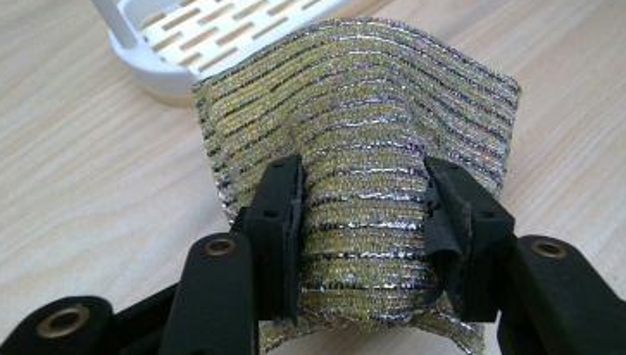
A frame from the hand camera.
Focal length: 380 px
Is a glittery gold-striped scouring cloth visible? yes
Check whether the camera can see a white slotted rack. yes
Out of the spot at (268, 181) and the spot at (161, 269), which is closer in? spot at (268, 181)
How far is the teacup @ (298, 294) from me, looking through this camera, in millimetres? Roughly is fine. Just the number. not visible
